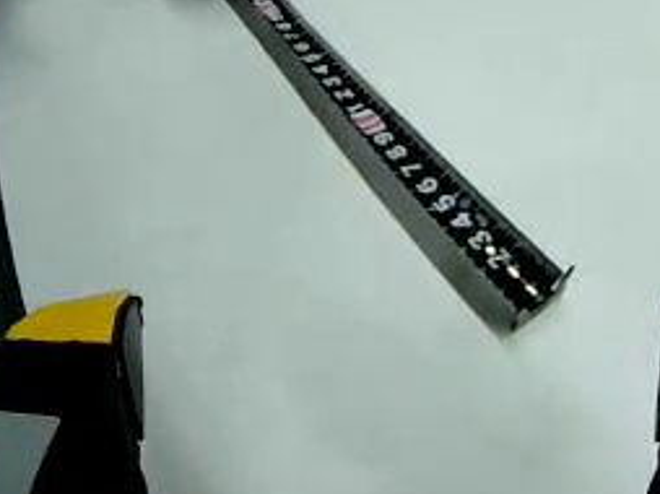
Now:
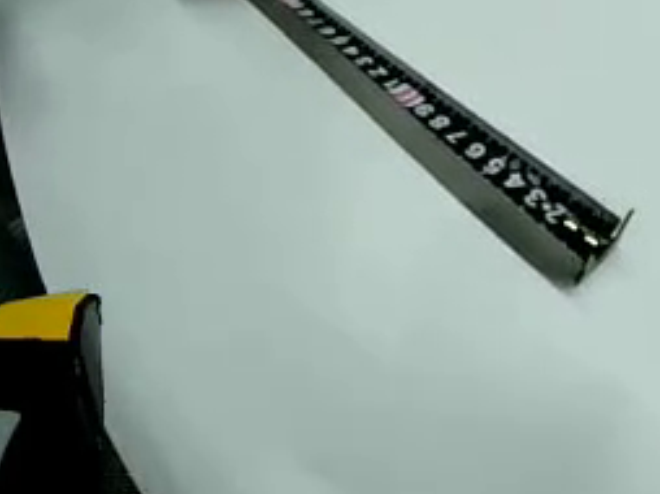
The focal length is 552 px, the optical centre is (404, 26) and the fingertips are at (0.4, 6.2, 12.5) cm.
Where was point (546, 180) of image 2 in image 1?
[494, 223]
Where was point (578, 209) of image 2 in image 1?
[522, 256]
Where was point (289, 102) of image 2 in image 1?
[260, 114]
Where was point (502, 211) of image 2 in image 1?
[445, 251]
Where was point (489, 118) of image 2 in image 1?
[445, 152]
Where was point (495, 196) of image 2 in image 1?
[439, 235]
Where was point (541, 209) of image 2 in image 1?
[484, 253]
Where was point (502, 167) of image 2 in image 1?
[452, 205]
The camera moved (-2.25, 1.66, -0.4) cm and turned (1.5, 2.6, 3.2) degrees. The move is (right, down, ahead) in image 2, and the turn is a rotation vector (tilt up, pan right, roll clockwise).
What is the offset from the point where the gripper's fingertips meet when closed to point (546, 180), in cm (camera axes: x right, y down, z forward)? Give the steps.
Match in image 1: (494, 223)
Lens distortion: small
Without the rotation = (494, 223) rotated by (-1.5, -2.6, -3.2) degrees = (480, 233)
Parallax in x = 480 - 546 = -66 px
Pixels from centre = 480 - 404 = 76 px
Depth = (focal length * move right - pixels from centre * move ahead) / parallax = (552 * (-2.25) - 76 * (-0.4)) / (-66) = (-1242 - (-30.4)) / (-66) = -1211.6 / (-66) = 18.4 cm
Right of the camera ≈ 5.0 cm
Down from the camera ≈ 5.4 cm
From the fingertips = (right, down, depth) - fingertips = (5.0, 5.4, 18.4) - (0.4, 6.2, 12.5) = (4.6, -0.8, 5.9) cm
Would closing now pinch that exact spot? no
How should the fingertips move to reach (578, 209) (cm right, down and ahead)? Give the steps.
Match in image 1: (522, 256)
Lens distortion: large, but it mostly cancels out here
Without the rotation = (522, 256) rotated by (-1.5, -2.6, -3.2) degrees = (510, 265)
Parallax in x = 510 - 578 = -68 px
Pixels from centre = 510 - 404 = 106 px
Depth = (focal length * move right - pixels from centre * move ahead) / parallax = (552 * (-2.25) - 106 * (-0.4)) / (-68) = (-1242 - (-42.4)) / (-68) = -1199.6 / (-68) = 17.6 cm
Right of the camera ≈ 6.0 cm
Down from the camera ≈ 6.3 cm
From the fingertips = (right, down, depth) - fingertips = (6.0, 6.3, 17.6) - (0.4, 6.2, 12.5) = (5.6, 0.1, 5.1) cm
Would closing now pinch that exact spot? no
